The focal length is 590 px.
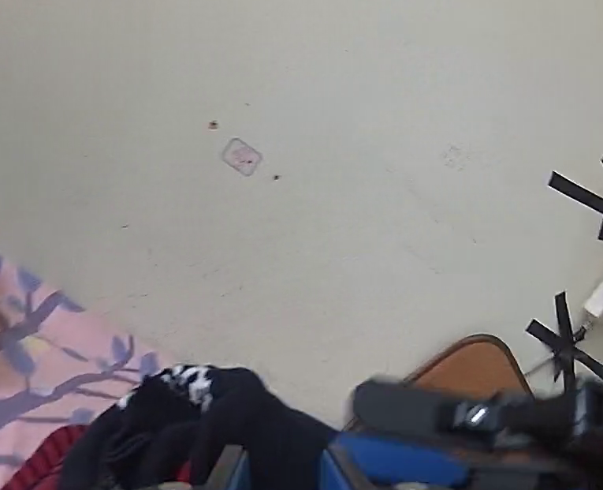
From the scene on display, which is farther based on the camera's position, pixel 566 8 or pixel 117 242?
pixel 566 8

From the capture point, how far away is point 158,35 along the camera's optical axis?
49.0 cm

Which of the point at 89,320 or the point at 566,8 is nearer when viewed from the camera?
the point at 89,320

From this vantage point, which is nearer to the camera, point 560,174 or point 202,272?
point 202,272

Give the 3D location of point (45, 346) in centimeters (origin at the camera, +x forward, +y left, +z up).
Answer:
(42.1, 19.8, -7.5)

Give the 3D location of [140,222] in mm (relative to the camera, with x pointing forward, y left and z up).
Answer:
(520, 145, 22)

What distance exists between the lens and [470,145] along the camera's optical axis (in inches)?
23.77

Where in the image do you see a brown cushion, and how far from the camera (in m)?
(475,358), 0.649 m

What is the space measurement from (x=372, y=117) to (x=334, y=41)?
8.3 centimetres

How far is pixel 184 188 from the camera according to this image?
20.68 inches

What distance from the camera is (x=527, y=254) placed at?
2.160ft

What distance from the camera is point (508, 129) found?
614 millimetres

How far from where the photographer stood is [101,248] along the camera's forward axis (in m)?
0.514

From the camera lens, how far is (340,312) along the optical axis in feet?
1.968

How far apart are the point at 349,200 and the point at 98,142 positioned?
0.800 ft

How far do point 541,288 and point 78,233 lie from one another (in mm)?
525

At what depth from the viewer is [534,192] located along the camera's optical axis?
642mm

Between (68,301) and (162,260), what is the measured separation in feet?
0.311
